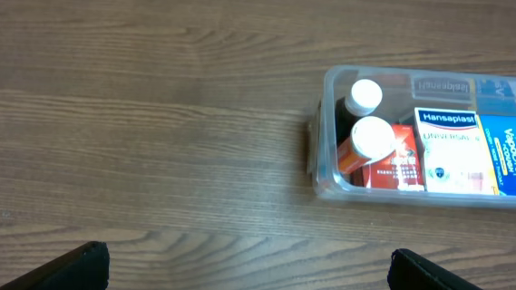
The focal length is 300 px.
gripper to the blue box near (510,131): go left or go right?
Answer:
Right.
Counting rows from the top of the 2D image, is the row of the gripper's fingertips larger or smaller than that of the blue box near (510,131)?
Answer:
Larger.
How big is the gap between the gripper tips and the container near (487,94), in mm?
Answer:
~371 mm.
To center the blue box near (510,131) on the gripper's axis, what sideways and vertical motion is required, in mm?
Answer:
329 mm to the right / 62 mm down.
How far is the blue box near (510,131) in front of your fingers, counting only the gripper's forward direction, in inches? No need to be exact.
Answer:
~11 in.
